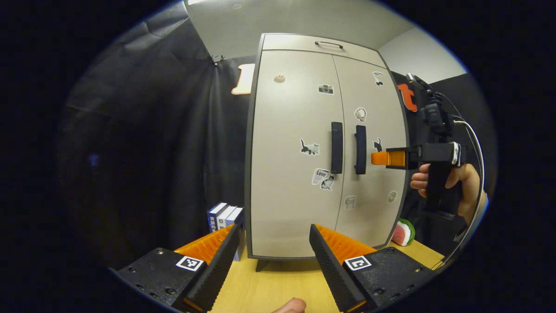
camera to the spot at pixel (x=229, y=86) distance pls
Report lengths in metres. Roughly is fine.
0.83 metres
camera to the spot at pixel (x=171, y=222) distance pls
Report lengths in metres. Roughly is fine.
0.48 metres
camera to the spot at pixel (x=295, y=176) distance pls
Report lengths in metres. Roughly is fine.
0.37 metres
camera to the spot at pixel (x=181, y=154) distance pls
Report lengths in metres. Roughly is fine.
0.60 metres
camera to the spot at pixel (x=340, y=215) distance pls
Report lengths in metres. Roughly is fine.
0.36 metres
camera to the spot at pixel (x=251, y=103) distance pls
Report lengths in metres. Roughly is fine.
0.37 metres
